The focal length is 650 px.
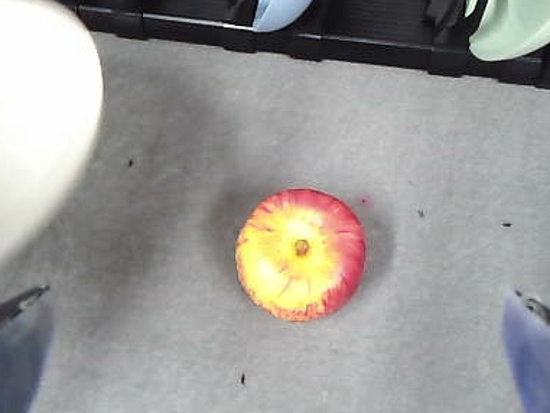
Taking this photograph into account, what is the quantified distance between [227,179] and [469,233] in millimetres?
160

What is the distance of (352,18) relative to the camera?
47.9cm

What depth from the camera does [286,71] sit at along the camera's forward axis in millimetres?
467

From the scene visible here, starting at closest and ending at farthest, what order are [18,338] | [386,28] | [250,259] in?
[18,338], [250,259], [386,28]

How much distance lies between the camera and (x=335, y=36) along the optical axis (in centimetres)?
45.2

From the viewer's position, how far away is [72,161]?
328 mm

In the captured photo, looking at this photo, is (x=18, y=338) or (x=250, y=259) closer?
(x=18, y=338)

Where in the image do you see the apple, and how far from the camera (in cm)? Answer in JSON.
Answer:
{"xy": [302, 253], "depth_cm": 34.2}

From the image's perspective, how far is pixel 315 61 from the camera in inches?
18.47

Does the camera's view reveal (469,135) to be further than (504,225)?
Yes

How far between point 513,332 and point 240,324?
27.4 centimetres

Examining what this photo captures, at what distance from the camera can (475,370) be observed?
369 millimetres

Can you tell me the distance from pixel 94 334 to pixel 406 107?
9.89 inches

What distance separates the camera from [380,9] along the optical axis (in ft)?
1.578

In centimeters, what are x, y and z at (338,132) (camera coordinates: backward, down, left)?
(-44.2, -5.1, -4.4)

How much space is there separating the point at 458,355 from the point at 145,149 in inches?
9.52

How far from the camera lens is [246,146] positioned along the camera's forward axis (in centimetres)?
44.3

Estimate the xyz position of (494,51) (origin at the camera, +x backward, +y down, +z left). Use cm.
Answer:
(-40.4, -9.8, -13.8)
